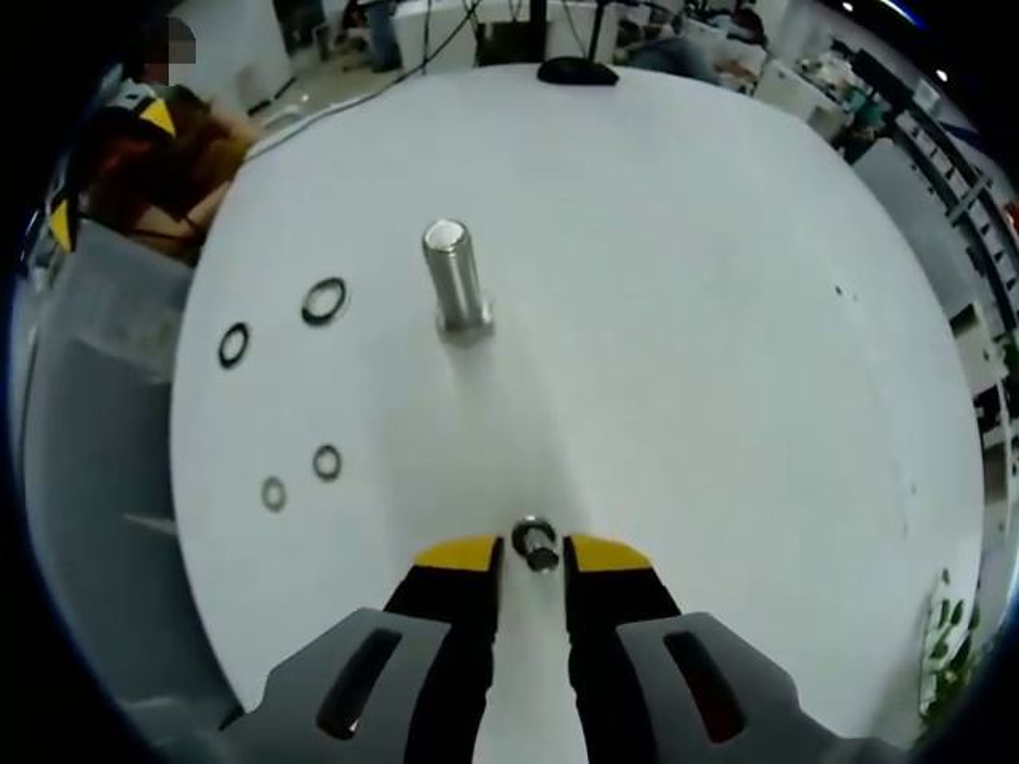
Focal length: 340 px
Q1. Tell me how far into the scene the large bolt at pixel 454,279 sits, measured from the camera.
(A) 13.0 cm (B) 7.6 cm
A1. A

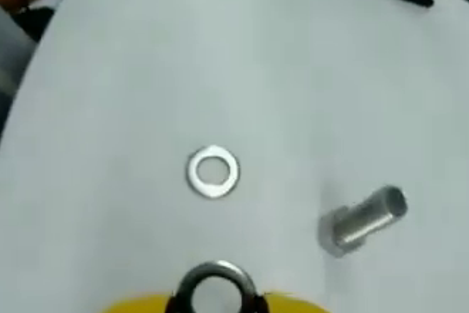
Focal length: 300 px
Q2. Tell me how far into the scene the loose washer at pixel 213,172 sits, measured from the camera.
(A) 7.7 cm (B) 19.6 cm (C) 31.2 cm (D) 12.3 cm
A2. B

